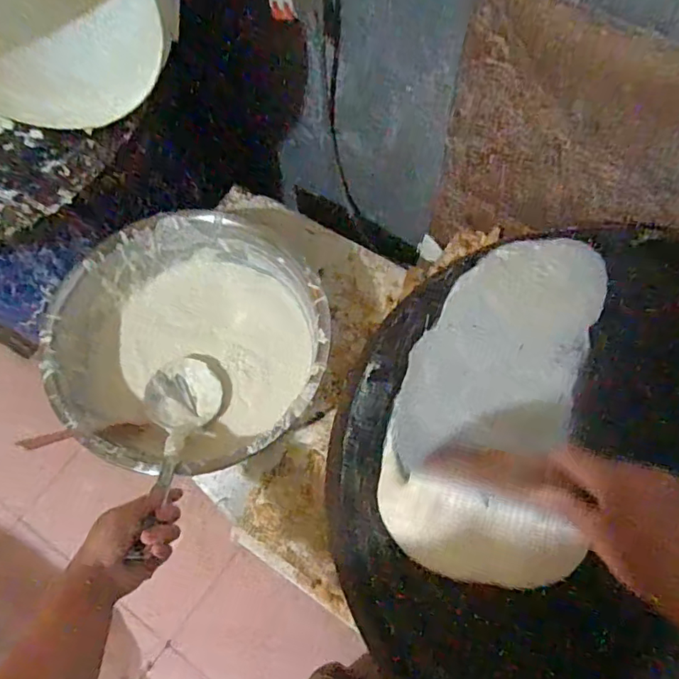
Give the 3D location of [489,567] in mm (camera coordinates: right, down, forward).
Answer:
(130, 196, 436)

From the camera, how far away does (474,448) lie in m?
0.457

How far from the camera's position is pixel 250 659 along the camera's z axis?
120.5cm

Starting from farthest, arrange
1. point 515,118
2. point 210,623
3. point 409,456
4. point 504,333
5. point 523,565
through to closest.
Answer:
point 210,623 > point 515,118 > point 504,333 > point 409,456 > point 523,565

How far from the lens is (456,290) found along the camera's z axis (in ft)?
1.834

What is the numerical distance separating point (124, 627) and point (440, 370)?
1.067 metres

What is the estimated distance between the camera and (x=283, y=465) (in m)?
0.783

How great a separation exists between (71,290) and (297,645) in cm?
96.2

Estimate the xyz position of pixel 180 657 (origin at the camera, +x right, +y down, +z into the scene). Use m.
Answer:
(-0.373, 0.743, 1.177)

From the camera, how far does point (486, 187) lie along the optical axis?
2.774 feet

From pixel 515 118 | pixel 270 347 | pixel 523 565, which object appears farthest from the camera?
pixel 270 347

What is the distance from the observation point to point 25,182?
29.04 inches

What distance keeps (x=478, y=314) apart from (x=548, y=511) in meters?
0.206

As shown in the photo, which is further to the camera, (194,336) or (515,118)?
(194,336)

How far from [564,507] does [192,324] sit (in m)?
0.628

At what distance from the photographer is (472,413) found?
0.506m

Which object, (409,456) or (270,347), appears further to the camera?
(270,347)

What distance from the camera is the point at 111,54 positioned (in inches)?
34.65

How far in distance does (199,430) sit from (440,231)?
53.7 cm

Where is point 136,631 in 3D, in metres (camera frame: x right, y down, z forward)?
(-0.466, 0.672, 1.167)

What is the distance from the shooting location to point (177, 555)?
1.238 metres

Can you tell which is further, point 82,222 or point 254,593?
point 254,593

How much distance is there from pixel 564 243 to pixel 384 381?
243 mm
